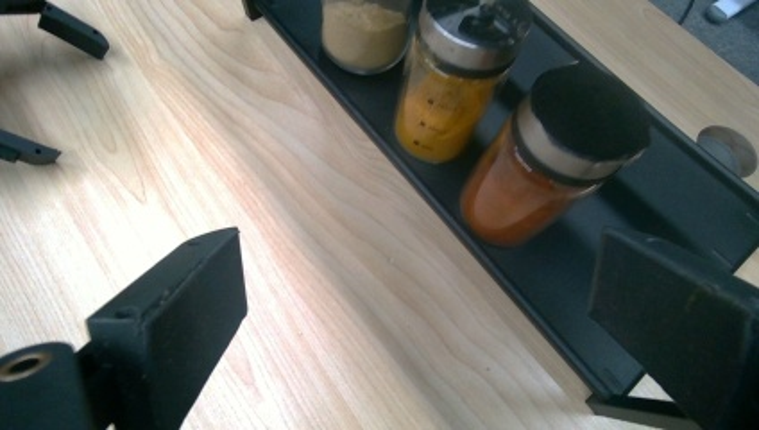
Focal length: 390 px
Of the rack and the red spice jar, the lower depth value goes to the red spice jar.
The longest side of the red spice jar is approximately 12.5 centimeters.
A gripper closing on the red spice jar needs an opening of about 5.5 centimeters.
